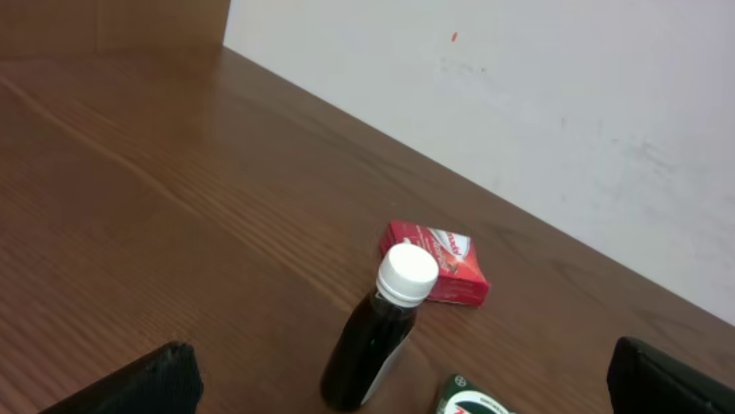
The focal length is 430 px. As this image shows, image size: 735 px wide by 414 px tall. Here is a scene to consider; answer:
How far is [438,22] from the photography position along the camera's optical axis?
22.66 inches

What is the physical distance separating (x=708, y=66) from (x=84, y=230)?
627 millimetres

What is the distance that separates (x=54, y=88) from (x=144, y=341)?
0.33 meters

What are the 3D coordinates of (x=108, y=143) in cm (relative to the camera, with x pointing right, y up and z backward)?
(-23.8, 5.8, -41.2)

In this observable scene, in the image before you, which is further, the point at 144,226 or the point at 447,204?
the point at 447,204

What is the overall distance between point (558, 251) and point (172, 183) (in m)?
0.45

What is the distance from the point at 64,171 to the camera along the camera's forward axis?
0.36 meters

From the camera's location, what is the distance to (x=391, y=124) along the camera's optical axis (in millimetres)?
659

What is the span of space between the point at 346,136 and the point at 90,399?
21.82 inches

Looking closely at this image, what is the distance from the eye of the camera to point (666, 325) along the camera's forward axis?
485 millimetres

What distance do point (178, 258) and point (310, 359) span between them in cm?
12.5

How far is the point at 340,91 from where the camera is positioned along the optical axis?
0.68 m

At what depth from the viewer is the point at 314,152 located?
1.765ft

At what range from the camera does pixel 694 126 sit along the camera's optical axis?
0.48 m

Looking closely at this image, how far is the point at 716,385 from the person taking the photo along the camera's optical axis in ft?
0.22

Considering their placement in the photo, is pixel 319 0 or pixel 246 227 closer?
pixel 246 227

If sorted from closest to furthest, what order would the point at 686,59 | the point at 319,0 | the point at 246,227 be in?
the point at 246,227 → the point at 686,59 → the point at 319,0

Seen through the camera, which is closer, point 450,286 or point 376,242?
point 450,286

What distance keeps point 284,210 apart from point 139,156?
0.14 m

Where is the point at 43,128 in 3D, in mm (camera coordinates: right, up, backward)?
(-286, 69, -399)

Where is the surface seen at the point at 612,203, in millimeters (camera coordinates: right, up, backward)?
(327, 5, -556)

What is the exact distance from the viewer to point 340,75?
66.8 cm

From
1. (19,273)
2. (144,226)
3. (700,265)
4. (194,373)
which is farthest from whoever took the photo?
(700,265)
